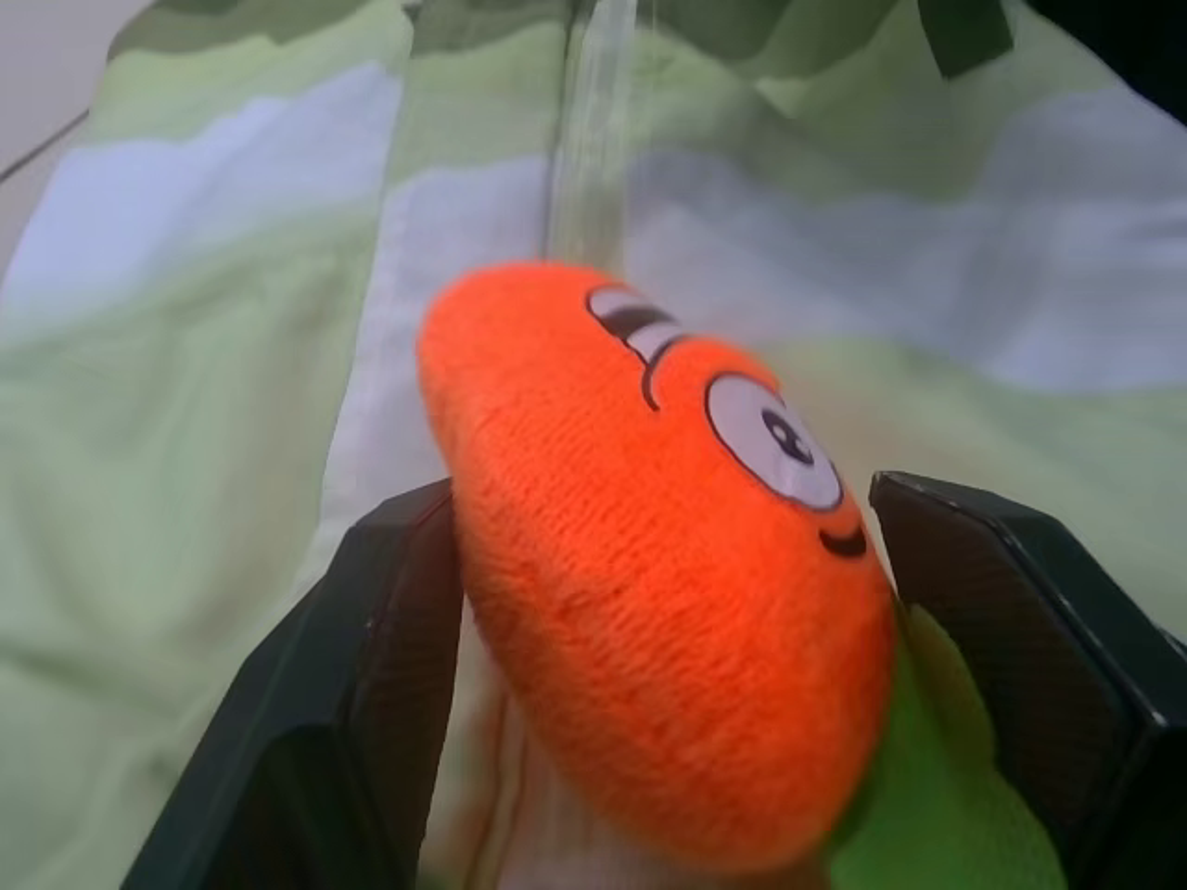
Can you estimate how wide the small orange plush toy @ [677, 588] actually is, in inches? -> It's about 2.0 inches across.
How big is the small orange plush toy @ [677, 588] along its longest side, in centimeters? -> It's 8.7 centimeters long.
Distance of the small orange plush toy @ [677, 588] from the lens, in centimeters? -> The camera is 7.6 centimeters from the small orange plush toy @ [677, 588].
